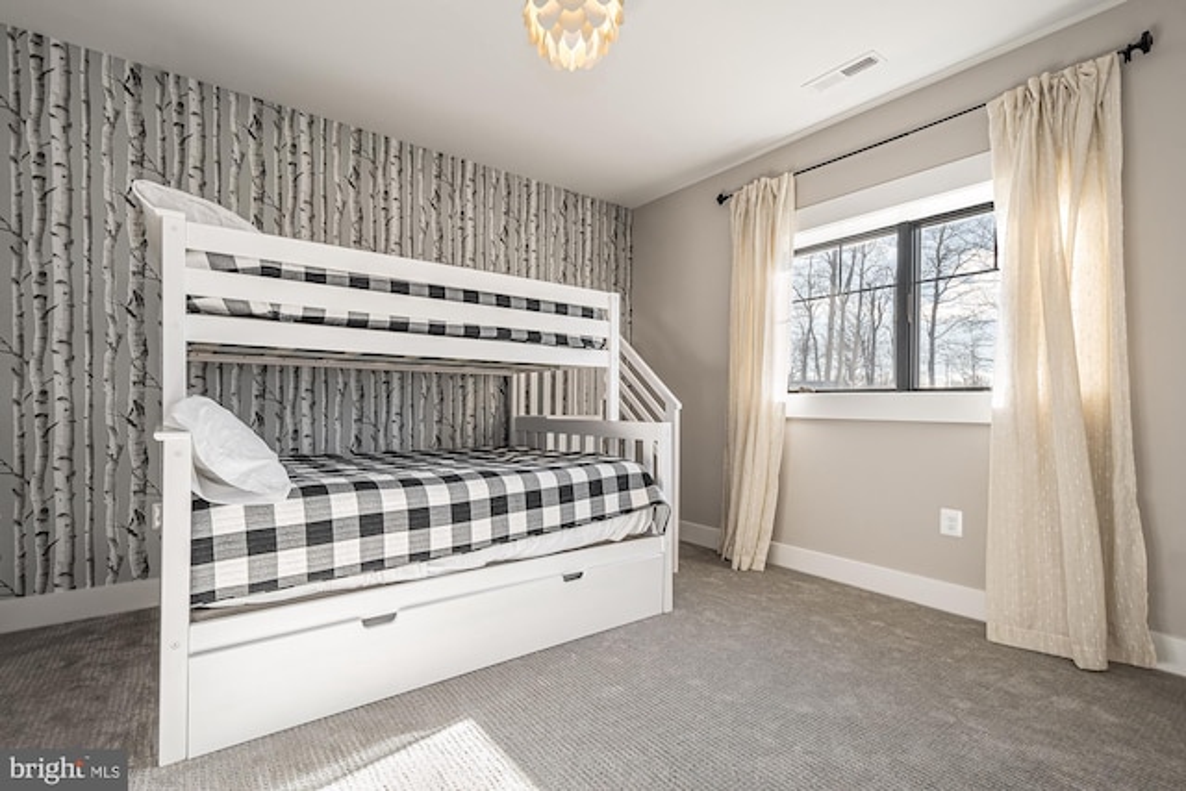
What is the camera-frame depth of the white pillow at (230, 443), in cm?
146.1
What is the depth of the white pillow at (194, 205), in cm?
185.9
